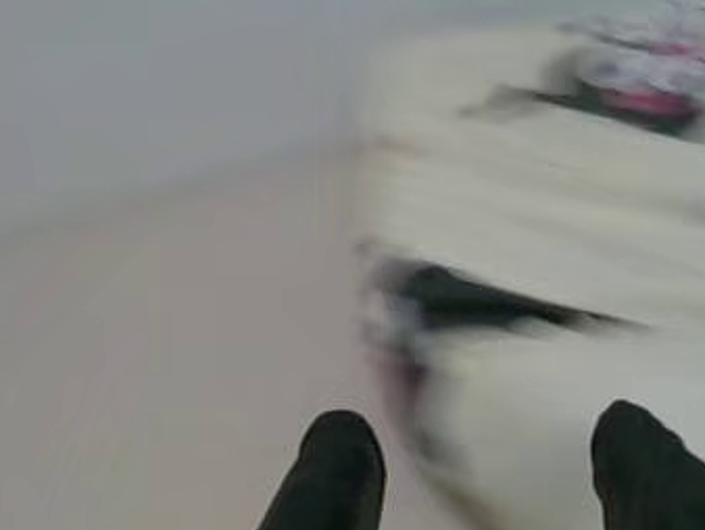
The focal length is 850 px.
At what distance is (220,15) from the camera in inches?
34.09

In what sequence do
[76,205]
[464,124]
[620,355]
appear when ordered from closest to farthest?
1. [620,355]
2. [464,124]
3. [76,205]

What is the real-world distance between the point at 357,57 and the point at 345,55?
13mm

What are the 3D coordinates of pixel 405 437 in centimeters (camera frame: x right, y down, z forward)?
(2.8, 9.1, 44.4)

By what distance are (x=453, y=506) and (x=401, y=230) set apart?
0.705ft

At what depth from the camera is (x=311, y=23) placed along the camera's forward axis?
0.867 meters

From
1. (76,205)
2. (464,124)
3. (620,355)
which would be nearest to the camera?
(620,355)

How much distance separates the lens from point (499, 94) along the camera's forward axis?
29.68 inches

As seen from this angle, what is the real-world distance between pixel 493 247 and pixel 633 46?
0.359 metres

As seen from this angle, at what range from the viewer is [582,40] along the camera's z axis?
2.603 feet

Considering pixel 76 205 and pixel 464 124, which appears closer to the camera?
pixel 464 124

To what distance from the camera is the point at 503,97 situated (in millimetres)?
748

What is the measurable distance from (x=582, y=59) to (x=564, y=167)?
0.216 m

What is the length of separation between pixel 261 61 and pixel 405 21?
14.8 centimetres

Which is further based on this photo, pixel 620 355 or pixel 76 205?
pixel 76 205

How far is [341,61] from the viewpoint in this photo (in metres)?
0.878

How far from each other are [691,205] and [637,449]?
0.438 metres

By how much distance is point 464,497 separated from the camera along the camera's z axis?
1.285 feet

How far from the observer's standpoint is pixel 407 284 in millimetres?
493

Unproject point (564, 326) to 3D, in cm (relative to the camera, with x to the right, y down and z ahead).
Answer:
(10.4, 3.0, 41.3)

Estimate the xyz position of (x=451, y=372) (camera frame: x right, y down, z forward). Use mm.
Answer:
(48, 52, 408)

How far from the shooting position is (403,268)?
511 millimetres
